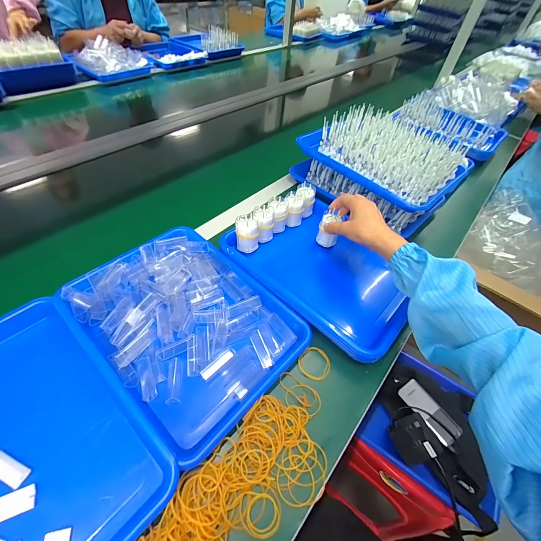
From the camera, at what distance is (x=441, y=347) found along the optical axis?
35.8 cm

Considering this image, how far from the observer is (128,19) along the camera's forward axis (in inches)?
51.13

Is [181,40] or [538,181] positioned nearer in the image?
[538,181]

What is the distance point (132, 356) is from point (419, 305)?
0.38 metres

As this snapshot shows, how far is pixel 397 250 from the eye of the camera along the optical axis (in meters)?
0.39

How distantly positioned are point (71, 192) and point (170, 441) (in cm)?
180.7

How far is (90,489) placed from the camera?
298 mm

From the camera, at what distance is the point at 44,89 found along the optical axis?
0.98 metres

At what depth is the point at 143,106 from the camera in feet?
5.35

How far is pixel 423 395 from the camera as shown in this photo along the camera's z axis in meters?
0.61

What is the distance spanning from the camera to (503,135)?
0.94 m

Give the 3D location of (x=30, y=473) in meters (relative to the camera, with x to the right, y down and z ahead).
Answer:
(-0.258, 0.218, 0.300)

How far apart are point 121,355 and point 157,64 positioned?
1.35 m

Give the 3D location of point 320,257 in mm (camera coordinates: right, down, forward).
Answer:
(99, -26, 559)

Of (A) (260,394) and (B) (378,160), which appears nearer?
(A) (260,394)

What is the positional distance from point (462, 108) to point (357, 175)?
0.83 metres

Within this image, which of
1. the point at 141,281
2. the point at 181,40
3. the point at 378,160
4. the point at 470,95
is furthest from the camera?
the point at 181,40

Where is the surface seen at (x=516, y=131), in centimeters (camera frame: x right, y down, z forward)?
(98.3, -55.4, 111.5)

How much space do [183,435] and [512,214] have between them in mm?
1102

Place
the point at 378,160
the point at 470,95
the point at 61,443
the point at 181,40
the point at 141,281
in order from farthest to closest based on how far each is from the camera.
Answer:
1. the point at 181,40
2. the point at 470,95
3. the point at 378,160
4. the point at 141,281
5. the point at 61,443

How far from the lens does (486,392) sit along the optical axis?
0.870 feet

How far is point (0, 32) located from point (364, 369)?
1851 millimetres

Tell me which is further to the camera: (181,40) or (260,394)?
(181,40)
